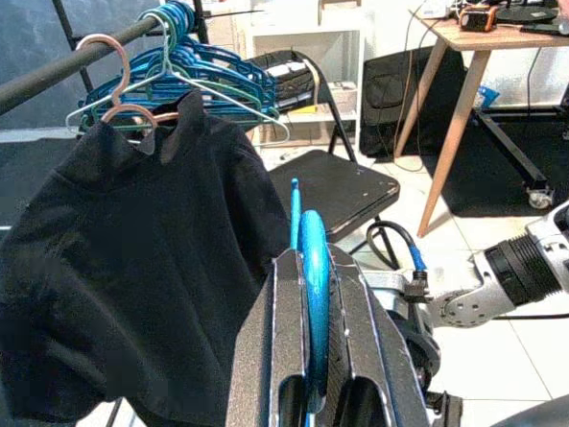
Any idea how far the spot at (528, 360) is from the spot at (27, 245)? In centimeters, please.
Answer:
117.8 centimeters
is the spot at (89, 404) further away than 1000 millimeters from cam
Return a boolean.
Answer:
False
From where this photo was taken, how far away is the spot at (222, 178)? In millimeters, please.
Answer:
609 millimeters
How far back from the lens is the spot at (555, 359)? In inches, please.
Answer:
41.0 inches
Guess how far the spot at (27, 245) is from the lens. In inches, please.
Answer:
16.3 inches
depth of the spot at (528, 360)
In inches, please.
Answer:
41.1 inches
